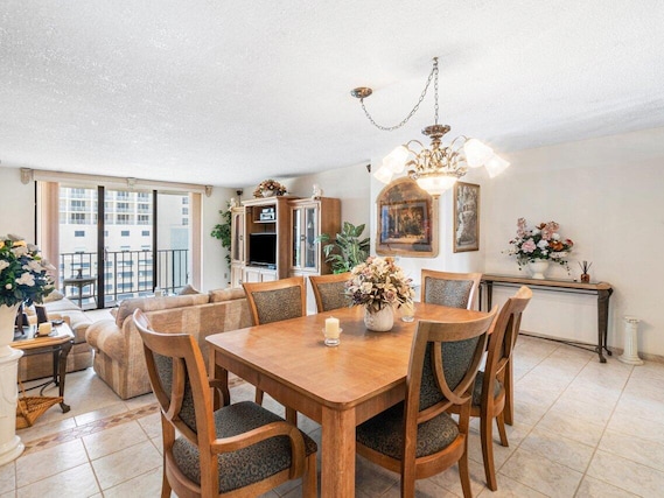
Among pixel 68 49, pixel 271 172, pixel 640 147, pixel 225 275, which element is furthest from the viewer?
pixel 225 275

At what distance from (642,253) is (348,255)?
3.15 metres

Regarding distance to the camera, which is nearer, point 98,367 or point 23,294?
point 23,294

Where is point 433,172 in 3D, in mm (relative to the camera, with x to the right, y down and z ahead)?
(648, -496, 2296)

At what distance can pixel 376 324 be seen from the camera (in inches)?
81.2

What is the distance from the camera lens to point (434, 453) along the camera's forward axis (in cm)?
149

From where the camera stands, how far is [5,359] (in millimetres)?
1985

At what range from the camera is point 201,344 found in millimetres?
3033

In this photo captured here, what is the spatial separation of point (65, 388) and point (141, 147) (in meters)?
2.62

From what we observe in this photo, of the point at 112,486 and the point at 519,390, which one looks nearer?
the point at 112,486

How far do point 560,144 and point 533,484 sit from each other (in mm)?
3604

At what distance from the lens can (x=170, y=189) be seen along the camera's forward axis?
6.64m

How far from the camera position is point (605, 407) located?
276 cm

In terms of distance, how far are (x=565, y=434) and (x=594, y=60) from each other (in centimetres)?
235

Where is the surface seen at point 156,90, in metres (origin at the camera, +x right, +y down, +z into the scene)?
(-1.25, -1.13, 2.46)

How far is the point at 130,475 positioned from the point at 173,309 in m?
1.19

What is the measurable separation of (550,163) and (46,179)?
7.04 metres

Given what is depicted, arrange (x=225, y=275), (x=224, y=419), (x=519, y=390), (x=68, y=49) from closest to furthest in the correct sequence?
(x=224, y=419)
(x=68, y=49)
(x=519, y=390)
(x=225, y=275)

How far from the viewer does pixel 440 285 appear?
3.06 metres

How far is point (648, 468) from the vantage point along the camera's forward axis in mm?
2065

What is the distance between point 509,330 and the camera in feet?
6.48

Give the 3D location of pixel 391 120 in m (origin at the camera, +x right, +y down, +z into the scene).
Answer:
(0.53, -1.15, 3.19)

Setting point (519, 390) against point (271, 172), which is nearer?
point (519, 390)
